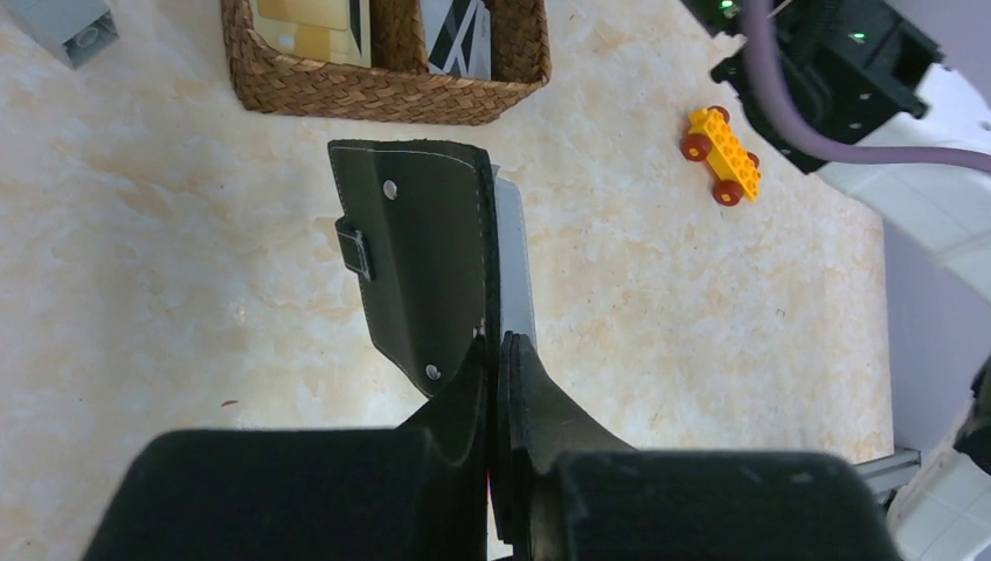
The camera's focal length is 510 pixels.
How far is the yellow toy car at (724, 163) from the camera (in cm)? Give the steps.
Actual size ≈ 10.9 cm
Opposite edges: (693, 114), (748, 199)
Size in pixels = sqrt((748 - 693)^2 + (199 - 114)^2) = 101 px
Depth = focal length * actual size / size in pixels = 510 * 10.9 / 101 = 55.0 cm
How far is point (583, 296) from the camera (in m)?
0.445
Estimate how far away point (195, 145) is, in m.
0.302
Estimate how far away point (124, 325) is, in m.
0.279
